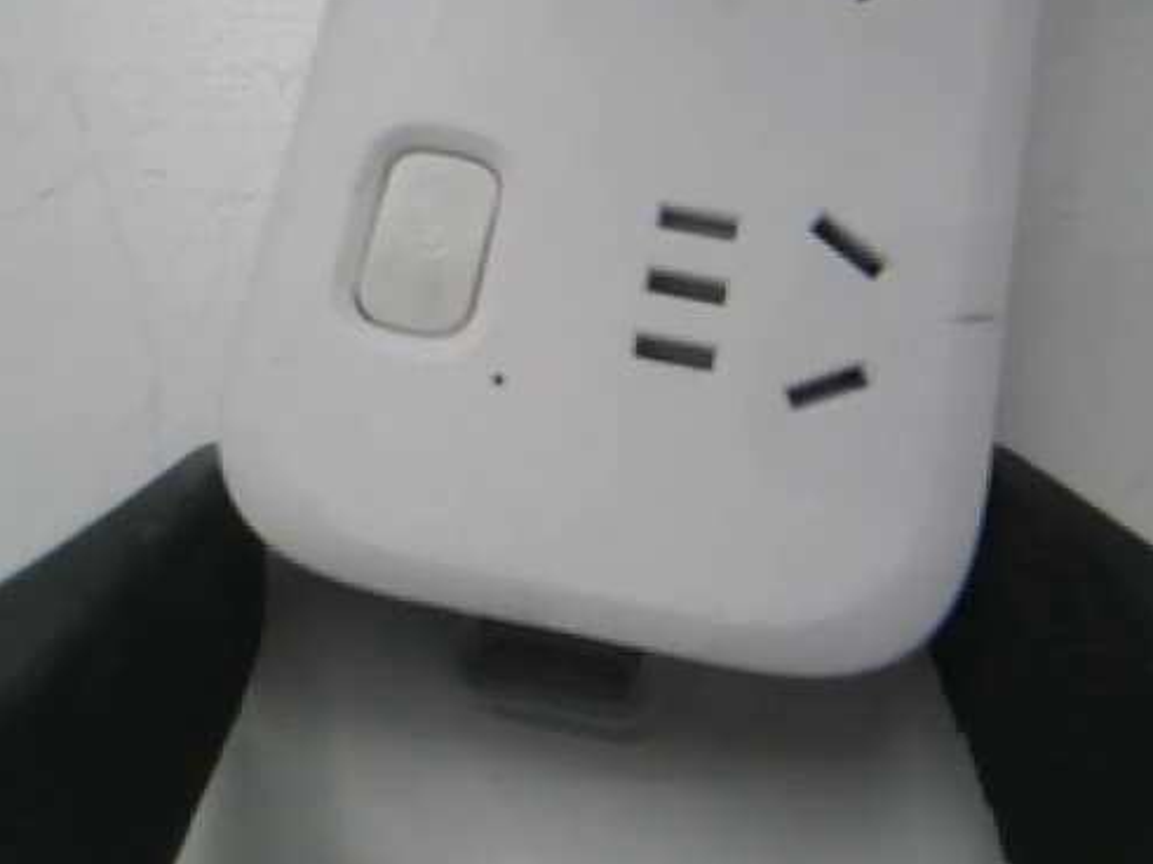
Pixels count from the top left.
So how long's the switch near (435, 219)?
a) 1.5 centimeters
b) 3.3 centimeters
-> a)
